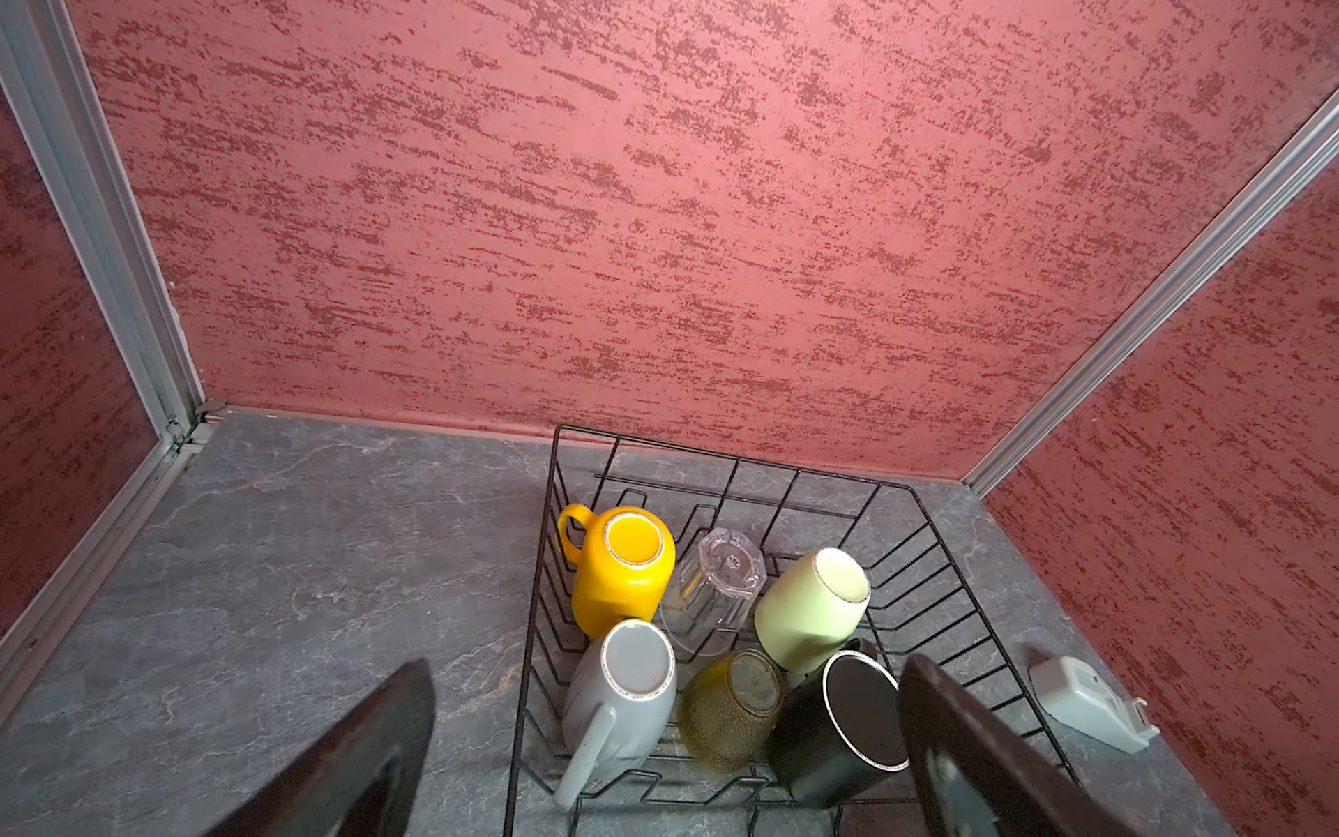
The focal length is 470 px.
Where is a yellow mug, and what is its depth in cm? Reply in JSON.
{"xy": [625, 556], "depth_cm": 38.4}
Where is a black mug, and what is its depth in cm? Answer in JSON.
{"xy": [834, 742], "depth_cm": 33.9}
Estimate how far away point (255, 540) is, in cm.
42.2
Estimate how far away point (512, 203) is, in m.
0.447
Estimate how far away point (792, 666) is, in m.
0.460
